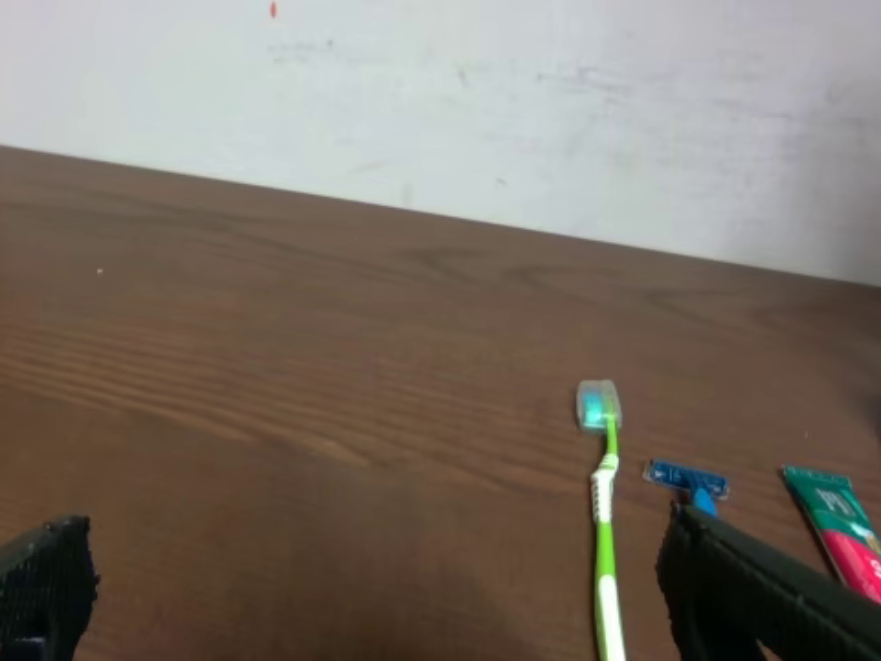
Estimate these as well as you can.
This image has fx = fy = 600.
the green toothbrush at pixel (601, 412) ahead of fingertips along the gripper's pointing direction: 22.8 centimetres
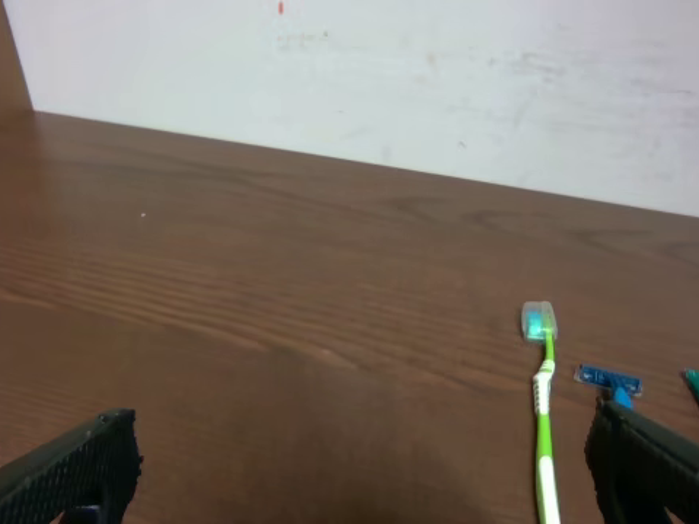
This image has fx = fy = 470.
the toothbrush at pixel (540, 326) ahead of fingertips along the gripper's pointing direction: 22.8 centimetres
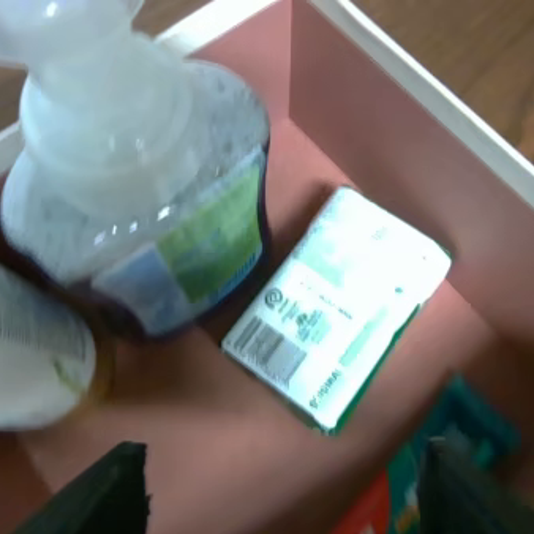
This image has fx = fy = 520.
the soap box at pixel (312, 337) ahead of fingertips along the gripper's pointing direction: 9.5 centimetres
